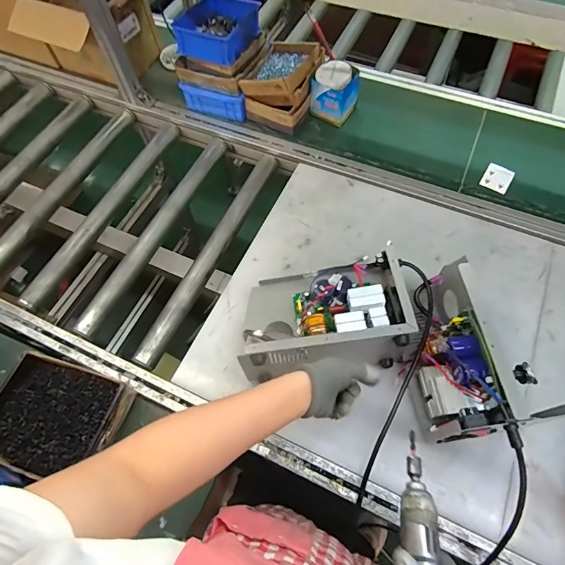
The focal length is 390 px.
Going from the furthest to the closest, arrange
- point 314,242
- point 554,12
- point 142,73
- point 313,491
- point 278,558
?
point 313,491, point 142,73, point 314,242, point 554,12, point 278,558

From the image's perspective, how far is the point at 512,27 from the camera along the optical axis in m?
0.588

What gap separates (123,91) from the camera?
3.439 ft

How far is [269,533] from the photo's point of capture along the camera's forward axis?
481 mm

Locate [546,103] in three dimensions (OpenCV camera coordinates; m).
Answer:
(0.715, -0.483, 1.060)

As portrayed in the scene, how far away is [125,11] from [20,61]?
48.4 cm

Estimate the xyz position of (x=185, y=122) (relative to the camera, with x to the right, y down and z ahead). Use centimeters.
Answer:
(-26.7, -43.9, 107.5)

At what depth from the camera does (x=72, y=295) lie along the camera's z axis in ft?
3.732

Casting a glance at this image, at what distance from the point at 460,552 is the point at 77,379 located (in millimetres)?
676

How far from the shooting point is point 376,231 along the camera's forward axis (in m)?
0.849

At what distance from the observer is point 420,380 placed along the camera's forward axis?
0.676 meters

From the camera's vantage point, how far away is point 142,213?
128.2cm

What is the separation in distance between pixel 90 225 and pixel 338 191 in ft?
1.925

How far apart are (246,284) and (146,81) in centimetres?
74.5

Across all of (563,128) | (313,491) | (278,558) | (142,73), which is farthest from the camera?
(313,491)

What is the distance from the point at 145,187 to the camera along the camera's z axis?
50.28 inches

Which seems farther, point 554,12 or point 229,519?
point 554,12

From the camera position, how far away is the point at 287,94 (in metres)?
0.911

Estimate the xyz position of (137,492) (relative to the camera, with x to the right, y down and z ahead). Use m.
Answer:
(-0.129, 0.187, 0.349)

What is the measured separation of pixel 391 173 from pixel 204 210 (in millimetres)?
895

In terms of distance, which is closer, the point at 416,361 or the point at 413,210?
the point at 416,361

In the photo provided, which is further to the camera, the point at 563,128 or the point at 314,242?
the point at 563,128

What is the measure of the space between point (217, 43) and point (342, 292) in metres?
0.642
